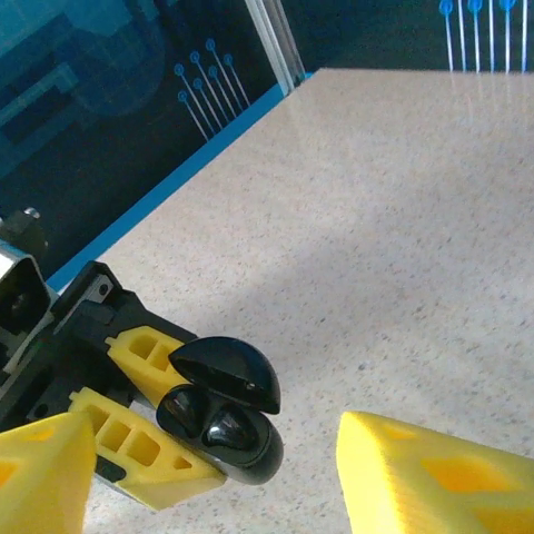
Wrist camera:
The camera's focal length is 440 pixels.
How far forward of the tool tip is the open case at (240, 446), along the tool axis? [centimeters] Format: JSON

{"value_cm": 3.3}

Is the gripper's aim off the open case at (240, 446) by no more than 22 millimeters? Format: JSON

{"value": false}

